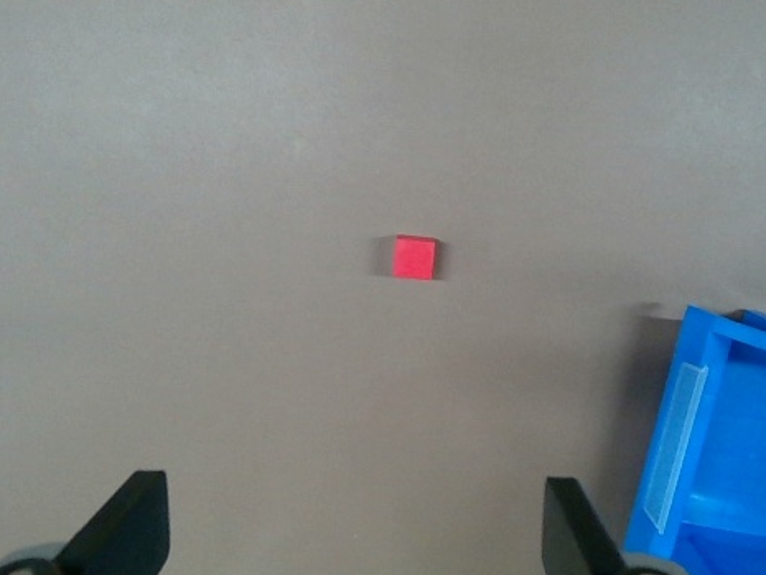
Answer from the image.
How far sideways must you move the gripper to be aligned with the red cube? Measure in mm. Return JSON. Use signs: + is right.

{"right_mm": 26}

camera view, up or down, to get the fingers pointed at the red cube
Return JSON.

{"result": "up"}

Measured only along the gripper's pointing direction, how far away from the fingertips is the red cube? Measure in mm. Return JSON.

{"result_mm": 409}

